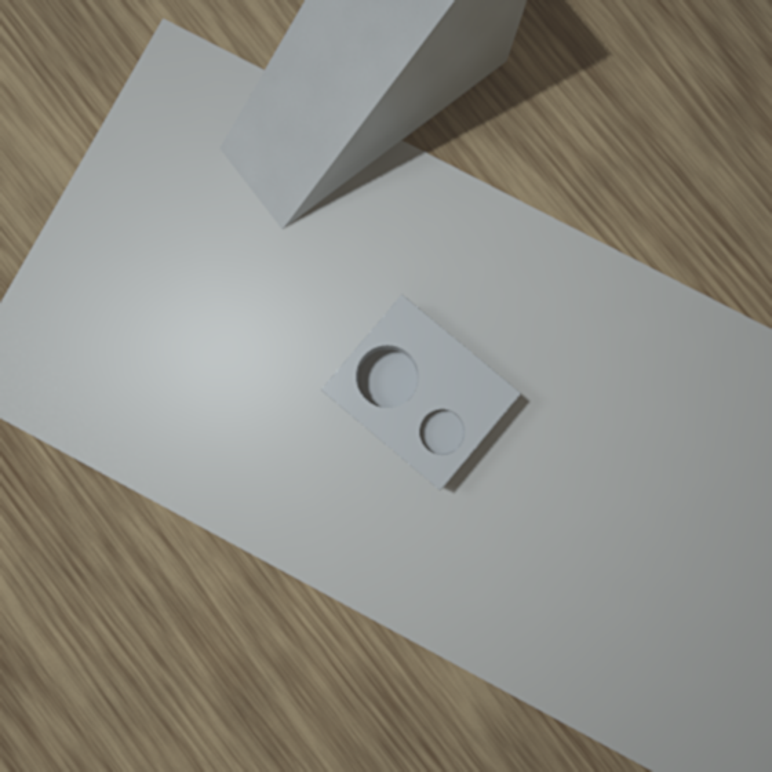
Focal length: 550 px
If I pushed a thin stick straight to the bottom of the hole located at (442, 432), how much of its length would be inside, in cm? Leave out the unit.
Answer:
0.9
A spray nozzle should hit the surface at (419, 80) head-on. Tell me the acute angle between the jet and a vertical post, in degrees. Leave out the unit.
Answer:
90
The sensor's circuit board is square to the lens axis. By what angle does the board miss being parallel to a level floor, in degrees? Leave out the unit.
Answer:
3
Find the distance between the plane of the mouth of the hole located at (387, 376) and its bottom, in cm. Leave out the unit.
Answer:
1.7
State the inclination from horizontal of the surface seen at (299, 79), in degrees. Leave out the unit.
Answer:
38
